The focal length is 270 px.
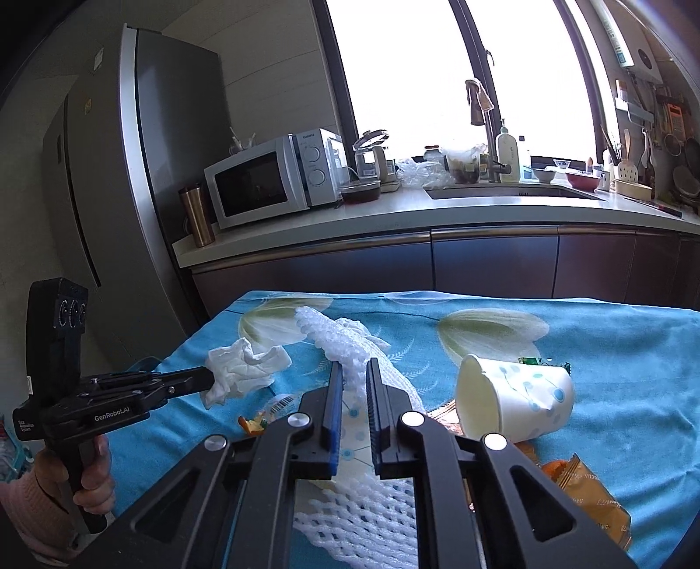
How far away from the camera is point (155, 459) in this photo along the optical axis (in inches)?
7.55

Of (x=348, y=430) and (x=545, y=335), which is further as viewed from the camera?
(x=545, y=335)

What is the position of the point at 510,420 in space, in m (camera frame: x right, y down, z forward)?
(0.090, 0.066, 0.123)

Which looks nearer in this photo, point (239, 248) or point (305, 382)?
point (305, 382)

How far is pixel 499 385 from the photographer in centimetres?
14.0

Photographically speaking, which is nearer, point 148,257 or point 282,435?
point 282,435

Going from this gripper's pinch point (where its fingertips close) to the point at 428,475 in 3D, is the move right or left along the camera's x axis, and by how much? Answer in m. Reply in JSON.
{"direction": "right", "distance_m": 0.017}

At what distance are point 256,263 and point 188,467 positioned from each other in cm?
68.3

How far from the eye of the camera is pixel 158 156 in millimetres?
604

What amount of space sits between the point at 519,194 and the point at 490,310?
0.855 metres

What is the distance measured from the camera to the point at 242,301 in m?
0.487

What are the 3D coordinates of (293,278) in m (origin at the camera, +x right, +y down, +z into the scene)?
(-0.150, -0.065, 0.686)

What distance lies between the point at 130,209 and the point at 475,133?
1.365 m

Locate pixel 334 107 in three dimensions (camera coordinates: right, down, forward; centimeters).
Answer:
(-7.1, -83.2, 91.6)

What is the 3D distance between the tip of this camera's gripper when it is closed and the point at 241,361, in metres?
0.112

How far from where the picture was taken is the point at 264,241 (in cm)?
65.1

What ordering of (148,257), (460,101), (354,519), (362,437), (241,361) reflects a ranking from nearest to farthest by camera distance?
(354,519) → (362,437) → (241,361) → (148,257) → (460,101)

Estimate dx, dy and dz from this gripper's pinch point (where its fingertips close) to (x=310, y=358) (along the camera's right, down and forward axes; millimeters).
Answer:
(-50, 28, 184)

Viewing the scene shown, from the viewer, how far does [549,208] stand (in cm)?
47.4

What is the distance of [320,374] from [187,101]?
1.121 meters

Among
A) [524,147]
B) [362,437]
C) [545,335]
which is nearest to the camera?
[362,437]

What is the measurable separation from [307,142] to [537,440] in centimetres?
83.7

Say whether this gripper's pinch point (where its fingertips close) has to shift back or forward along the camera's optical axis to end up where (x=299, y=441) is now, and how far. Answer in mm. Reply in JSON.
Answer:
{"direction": "back", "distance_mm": 60}

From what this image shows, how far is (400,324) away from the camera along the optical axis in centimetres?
32.8

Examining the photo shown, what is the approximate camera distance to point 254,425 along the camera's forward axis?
21.4cm

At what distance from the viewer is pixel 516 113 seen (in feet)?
2.769

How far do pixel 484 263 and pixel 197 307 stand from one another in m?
0.884
